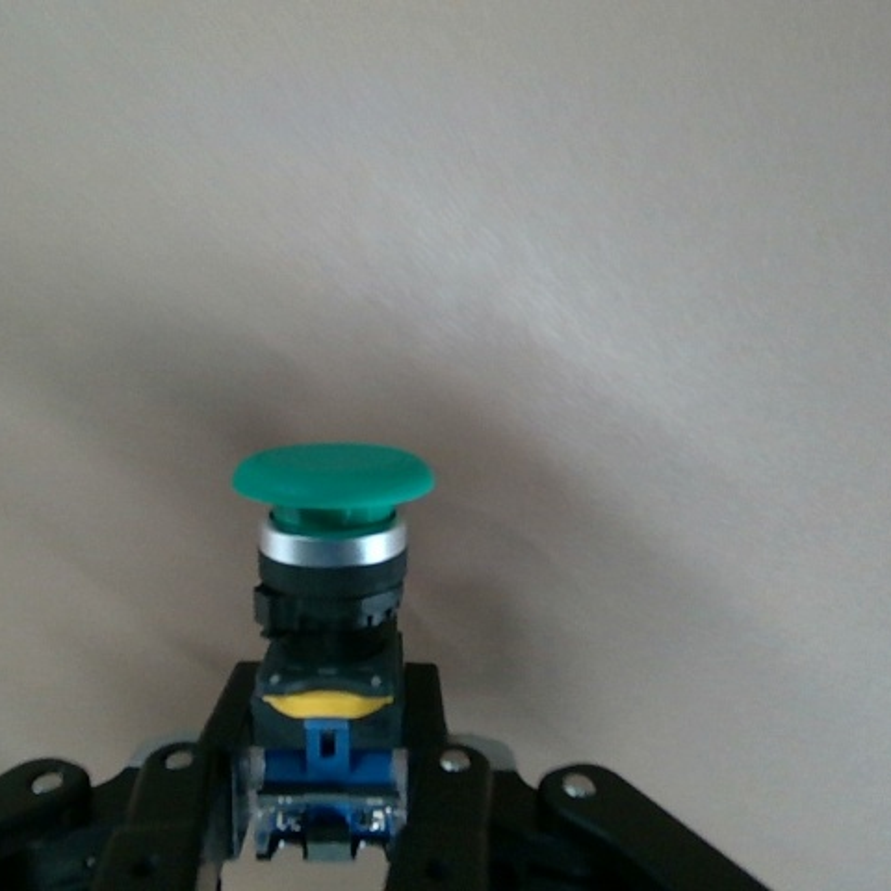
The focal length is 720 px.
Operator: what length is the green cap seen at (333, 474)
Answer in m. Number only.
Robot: 0.04
